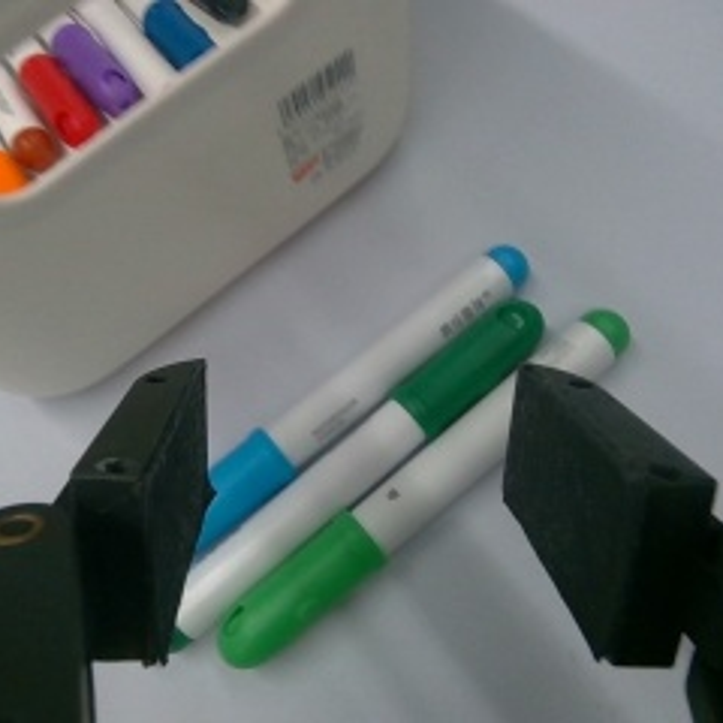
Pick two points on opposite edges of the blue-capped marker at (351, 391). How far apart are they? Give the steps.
Physical size ≈ 1.3 cm
Edges: (337, 375), (368, 411)
Apparent size = √((368 - 337)² + (411 - 375)²) = 48 px
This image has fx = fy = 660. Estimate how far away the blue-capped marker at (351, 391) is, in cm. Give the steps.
Depth = focal length · physical size / apparent size = 660 · 1.3 / 48 = 17.9 cm
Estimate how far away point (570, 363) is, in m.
0.173
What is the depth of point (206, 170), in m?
0.160
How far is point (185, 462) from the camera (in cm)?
9.2
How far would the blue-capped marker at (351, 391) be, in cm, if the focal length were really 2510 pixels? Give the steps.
Depth = focal length · physical size / apparent size = 2510 · 1.3 / 48 = 68.0 cm
